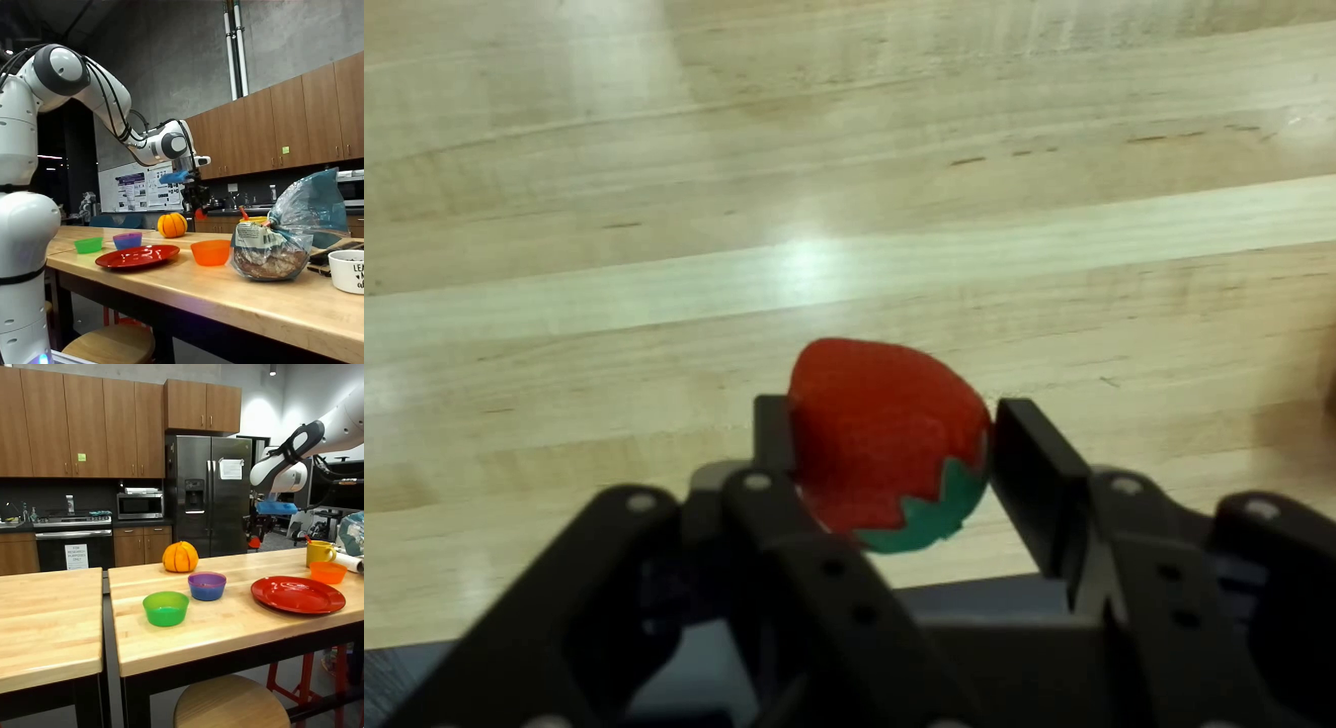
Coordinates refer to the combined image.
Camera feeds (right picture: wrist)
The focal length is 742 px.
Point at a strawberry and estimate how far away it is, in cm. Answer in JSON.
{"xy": [869, 446], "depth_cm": 14.7}
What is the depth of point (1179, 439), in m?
0.33
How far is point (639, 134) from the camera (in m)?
0.24
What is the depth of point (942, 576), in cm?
37.3
